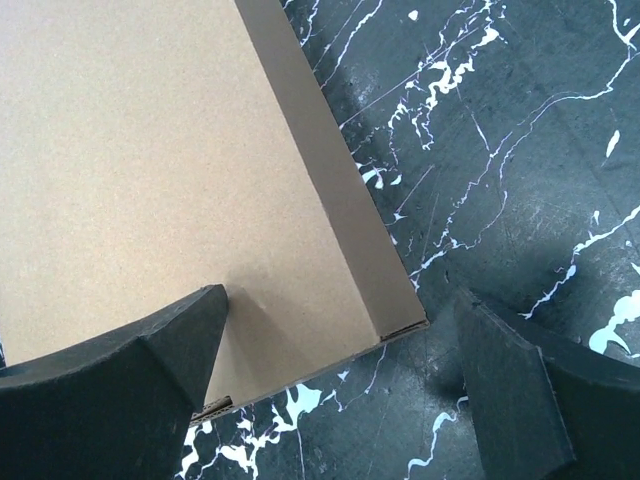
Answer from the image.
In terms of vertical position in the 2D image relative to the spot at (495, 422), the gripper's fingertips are further up.
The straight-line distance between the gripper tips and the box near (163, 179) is 9 cm.
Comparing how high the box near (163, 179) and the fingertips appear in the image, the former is higher.
